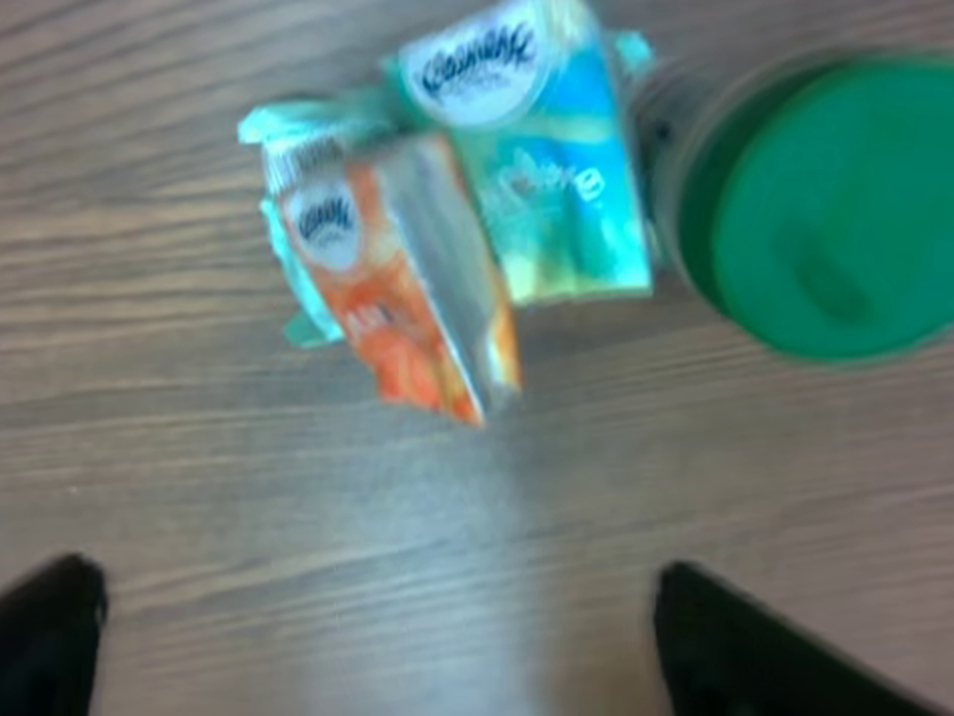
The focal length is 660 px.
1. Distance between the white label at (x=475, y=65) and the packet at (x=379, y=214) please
0.040 metres or so.
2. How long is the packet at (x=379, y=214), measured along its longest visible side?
Probably 0.072 metres.
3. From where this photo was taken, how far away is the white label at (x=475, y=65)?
It's roughly 0.147 metres from the lens.
